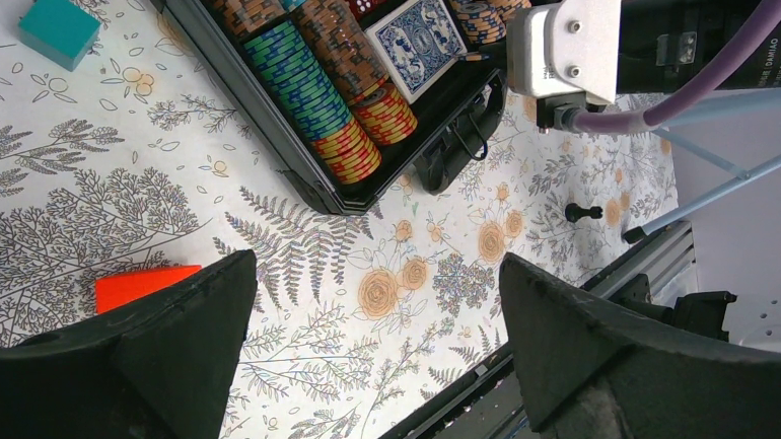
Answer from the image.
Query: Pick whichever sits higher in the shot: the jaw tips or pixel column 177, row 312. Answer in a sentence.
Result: The jaw tips are higher in the shot.
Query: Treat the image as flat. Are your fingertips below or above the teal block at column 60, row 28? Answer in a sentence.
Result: In the image, the fingertips are below the teal block at column 60, row 28.
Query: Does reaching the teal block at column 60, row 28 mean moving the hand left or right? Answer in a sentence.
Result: Relative to the gripper, the teal block at column 60, row 28 is on the left.
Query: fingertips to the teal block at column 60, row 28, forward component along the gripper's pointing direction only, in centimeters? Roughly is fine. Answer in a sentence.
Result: Ignoring sideways offset, the teal block at column 60, row 28 is ahead of the fingertips along the gripper's pointing direction by 12 centimeters.
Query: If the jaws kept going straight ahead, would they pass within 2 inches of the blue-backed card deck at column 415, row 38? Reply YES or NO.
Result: NO.
